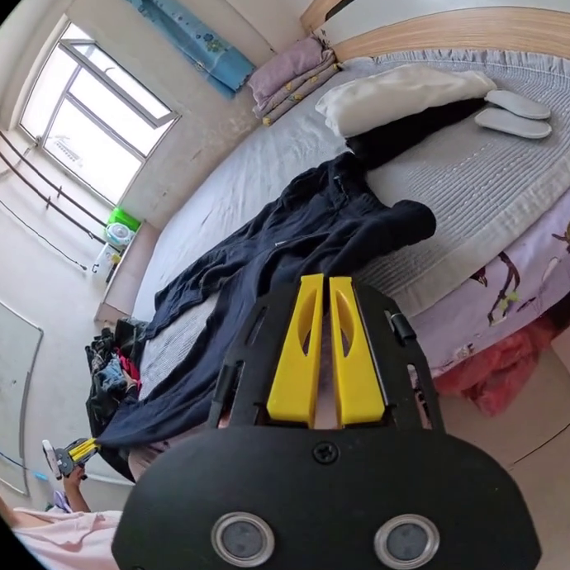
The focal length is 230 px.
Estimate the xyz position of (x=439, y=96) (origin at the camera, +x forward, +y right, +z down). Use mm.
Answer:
(296, 294, -386)

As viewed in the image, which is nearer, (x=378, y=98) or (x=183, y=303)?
(x=378, y=98)

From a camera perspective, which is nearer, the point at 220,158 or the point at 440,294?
the point at 440,294

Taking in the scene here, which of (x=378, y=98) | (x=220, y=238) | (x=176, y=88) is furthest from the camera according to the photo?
(x=176, y=88)

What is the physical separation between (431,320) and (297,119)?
1.315 metres

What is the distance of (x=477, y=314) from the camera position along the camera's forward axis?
0.221 meters

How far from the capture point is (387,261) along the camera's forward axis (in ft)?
1.057

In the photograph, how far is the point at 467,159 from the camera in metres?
0.281

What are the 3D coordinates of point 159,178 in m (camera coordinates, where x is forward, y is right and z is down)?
(2.205, -1.419, -1.108)

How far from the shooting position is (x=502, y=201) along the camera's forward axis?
0.711 ft

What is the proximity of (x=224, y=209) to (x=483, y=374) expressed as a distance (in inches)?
47.48

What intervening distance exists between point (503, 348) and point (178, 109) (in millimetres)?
2761

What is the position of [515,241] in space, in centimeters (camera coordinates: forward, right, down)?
(19.6, 29.7, -5.4)

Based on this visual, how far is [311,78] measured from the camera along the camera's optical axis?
1.235 metres

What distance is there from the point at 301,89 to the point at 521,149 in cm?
163.1

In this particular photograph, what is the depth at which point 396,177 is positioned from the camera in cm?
38.9

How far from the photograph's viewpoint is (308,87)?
1277 millimetres

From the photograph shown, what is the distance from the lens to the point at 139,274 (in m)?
2.089

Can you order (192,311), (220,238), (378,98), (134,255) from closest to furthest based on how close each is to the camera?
1. (378,98)
2. (192,311)
3. (220,238)
4. (134,255)

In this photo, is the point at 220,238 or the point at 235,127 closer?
the point at 220,238

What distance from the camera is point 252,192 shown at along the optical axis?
94.3 centimetres

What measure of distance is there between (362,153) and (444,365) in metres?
0.447

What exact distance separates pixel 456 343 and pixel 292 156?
86.3 cm
